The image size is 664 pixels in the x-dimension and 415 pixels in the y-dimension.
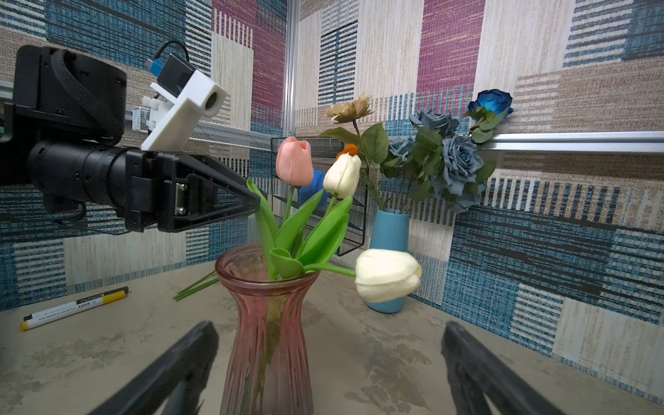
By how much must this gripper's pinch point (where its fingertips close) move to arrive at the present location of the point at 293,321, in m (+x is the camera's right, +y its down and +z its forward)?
(-0.031, 0.050, 0.121)

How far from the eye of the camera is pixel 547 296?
47.2 cm

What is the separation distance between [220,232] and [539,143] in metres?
0.884

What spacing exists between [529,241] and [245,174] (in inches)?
32.59

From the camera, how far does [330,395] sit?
0.334 m

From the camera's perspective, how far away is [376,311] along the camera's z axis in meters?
0.542

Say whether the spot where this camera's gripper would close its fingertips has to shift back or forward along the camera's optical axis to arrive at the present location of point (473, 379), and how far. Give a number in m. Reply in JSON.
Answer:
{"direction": "back", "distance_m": 0.019}

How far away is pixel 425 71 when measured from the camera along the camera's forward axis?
58.8 centimetres

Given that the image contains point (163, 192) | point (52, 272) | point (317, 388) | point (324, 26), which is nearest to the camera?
point (163, 192)

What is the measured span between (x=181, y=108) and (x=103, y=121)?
77mm

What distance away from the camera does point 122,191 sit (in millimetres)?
199

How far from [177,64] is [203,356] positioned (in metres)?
0.223

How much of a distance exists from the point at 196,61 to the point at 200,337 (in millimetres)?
825

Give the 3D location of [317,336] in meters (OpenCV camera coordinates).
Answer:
(-0.021, 0.236, 0.447)

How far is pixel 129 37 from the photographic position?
57.6cm

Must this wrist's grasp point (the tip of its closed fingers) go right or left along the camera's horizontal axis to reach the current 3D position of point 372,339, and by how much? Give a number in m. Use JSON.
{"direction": "right", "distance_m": 0.087}

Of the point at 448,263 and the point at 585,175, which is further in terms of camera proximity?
the point at 448,263

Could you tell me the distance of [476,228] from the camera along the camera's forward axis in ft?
1.811

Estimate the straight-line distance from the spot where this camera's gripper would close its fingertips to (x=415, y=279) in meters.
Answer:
0.075

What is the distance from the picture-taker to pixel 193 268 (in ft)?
2.216

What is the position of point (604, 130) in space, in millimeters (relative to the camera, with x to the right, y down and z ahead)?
(483, -122, 408)

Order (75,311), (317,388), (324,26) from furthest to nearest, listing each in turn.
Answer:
(324,26), (75,311), (317,388)

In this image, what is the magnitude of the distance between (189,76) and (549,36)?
61.7 cm

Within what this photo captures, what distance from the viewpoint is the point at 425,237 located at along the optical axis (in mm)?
629

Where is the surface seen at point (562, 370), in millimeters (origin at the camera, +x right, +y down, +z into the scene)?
(416, 277, 414)

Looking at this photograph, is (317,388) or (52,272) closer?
(317,388)

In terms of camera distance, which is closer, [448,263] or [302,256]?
[302,256]
